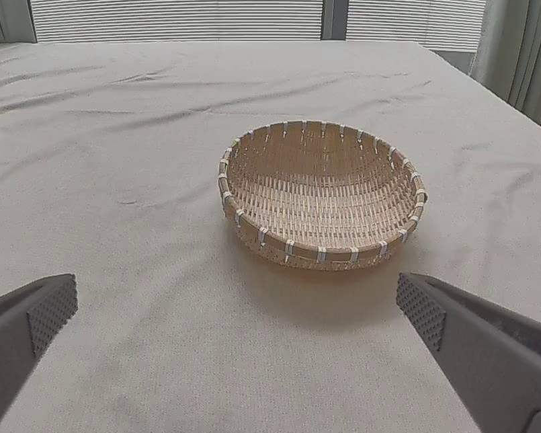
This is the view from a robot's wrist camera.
3D distance between the spot at [351, 297] and the spot at [344, 417] ... 132 mm
distance the spot at [492, 274] to the spot at [365, 276] ... 168 mm
the spot at [396, 405] camera depth ... 317 mm
farther object (the spot at [109, 329] | the spot at [344, 417]) ... the spot at [109, 329]
the spot at [308, 333] z-depth ... 372 mm
the spot at [396, 405] distance from the spot at [308, 333] ... 111 mm
the spot at [492, 274] depth from viewpoint ... 422 mm
